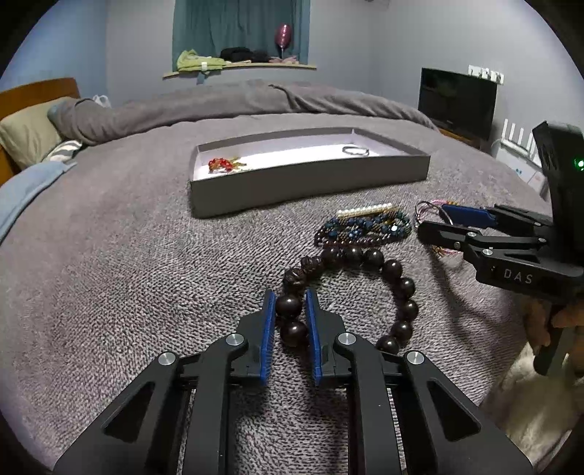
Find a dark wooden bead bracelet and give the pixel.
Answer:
[392, 270]

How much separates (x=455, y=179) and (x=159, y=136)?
74.3 centimetres

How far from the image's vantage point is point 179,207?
0.199 meters

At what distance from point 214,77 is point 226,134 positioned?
1955mm

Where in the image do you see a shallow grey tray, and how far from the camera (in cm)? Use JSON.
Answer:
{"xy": [310, 190], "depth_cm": 20.9}

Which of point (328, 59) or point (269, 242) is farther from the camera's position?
point (328, 59)

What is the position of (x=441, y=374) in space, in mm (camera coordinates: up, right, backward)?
(-42, 48, -51)

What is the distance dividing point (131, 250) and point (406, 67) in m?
2.603

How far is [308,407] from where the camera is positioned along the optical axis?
8.7 cm

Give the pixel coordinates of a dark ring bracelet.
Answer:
[355,150]

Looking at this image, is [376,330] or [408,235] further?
[408,235]

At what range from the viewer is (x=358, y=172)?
216mm

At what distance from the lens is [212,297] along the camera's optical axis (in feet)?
0.381

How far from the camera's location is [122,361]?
0.081 m

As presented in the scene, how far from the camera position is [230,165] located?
0.959 feet

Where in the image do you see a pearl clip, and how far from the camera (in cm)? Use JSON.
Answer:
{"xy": [365, 210], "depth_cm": 18.0}

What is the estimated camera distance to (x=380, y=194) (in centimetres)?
21.9

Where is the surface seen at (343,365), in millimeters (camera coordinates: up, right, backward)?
(-41, 17, -65)

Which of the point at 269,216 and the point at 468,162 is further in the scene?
the point at 468,162

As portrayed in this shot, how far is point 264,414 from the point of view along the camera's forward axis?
0.275 ft

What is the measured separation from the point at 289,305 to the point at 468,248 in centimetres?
12.2
